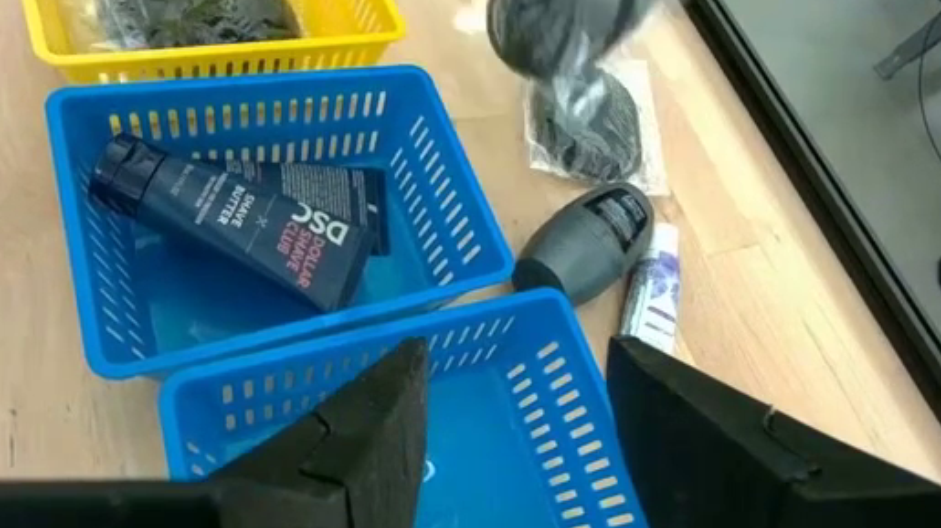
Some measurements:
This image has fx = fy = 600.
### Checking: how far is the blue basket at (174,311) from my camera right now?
242 millimetres

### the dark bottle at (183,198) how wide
29 millimetres

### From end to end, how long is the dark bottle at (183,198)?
101 millimetres

